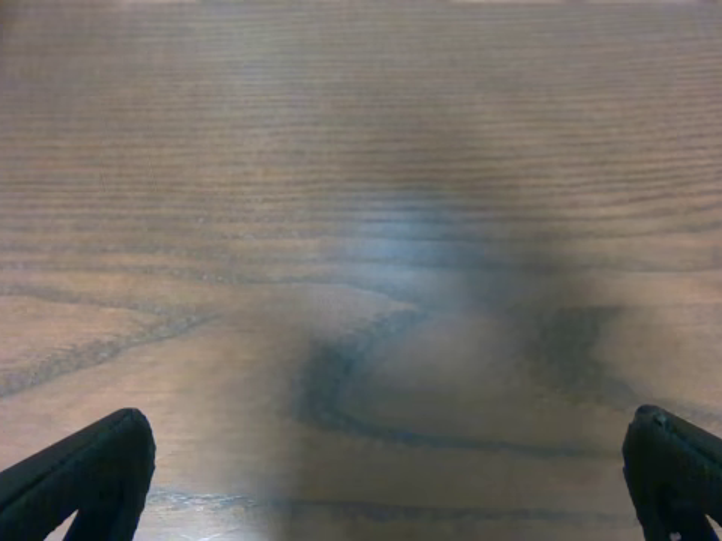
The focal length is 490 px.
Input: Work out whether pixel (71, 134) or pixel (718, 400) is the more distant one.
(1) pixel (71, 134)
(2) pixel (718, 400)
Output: (1) pixel (71, 134)
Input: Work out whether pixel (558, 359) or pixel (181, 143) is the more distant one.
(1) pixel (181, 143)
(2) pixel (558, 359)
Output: (1) pixel (181, 143)
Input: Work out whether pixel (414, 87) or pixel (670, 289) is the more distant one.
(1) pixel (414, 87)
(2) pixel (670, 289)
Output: (1) pixel (414, 87)
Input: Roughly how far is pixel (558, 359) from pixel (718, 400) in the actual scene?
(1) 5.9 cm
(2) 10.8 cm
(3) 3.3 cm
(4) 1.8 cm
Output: (1) 5.9 cm
